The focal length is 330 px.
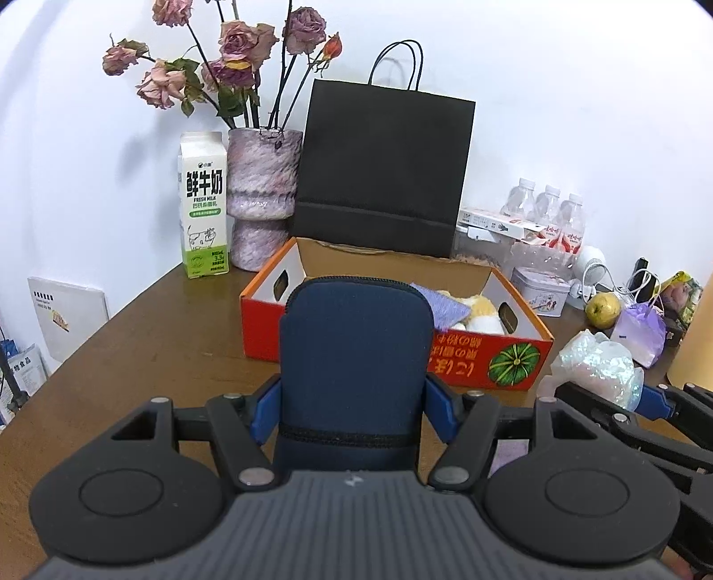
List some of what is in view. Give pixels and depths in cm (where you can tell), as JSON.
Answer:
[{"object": "red cardboard box", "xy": [481, 359], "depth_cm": 31.2}, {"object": "milk carton", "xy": [203, 205], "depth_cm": 45.5}, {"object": "black paper bag", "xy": [383, 174], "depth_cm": 47.0}, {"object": "purple cloth", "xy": [439, 304]}, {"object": "dark blue zip pouch", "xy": [354, 357], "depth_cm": 13.2}]

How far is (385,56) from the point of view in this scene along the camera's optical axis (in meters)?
0.479

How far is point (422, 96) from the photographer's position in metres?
0.417

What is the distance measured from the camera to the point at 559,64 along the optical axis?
1.451ft

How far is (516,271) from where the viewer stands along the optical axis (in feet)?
1.792

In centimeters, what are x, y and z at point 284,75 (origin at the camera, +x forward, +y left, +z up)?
(38.0, 9.8, 30.8)

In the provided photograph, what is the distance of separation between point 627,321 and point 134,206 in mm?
1000

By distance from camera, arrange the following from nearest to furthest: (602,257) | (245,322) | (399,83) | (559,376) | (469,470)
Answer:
(469,470) → (559,376) → (245,322) → (399,83) → (602,257)

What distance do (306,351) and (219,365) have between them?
0.737ft

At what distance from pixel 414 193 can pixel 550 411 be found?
0.437 m

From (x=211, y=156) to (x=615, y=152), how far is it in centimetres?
78.8

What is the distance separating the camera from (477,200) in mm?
582

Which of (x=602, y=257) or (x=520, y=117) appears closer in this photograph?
(x=520, y=117)

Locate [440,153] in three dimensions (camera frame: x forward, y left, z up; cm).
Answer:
(44.5, -12.5, 21.0)

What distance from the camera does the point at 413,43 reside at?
1.517 feet

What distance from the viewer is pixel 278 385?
0.134 metres

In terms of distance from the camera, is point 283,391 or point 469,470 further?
point 283,391

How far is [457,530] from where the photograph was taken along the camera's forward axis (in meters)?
0.043
